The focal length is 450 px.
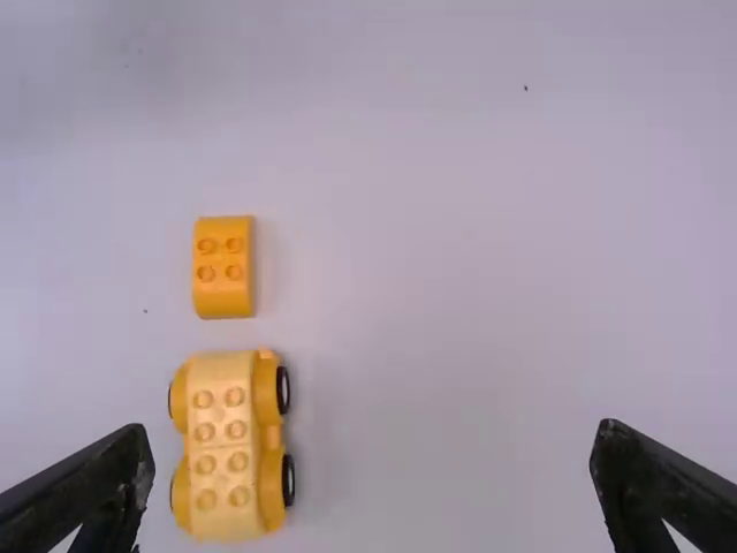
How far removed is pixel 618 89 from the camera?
304 millimetres

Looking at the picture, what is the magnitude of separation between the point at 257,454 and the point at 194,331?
0.086 m

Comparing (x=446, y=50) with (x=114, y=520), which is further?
(x=446, y=50)

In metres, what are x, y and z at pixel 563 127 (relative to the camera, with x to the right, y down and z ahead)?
(0.128, -0.102, 0.297)

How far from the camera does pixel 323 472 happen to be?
253 mm

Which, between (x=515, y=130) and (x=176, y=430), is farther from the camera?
(x=515, y=130)

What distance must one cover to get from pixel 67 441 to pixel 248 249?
5.88 inches

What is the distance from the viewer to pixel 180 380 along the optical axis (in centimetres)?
23.2

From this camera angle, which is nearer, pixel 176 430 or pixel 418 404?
pixel 176 430

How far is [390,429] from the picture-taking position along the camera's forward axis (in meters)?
0.258

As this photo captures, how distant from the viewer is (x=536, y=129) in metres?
0.297

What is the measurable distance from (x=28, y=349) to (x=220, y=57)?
8.65 inches

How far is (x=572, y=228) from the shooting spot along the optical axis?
28.4 centimetres

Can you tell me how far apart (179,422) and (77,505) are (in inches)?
6.65

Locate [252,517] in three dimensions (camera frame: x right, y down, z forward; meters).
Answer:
(-0.056, 0.113, 0.214)

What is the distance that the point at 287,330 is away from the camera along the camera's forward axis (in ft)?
0.879

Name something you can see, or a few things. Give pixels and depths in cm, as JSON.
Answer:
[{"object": "car", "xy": [225, 445], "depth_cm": 21.7}]

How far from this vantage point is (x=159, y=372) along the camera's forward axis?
10.30 inches
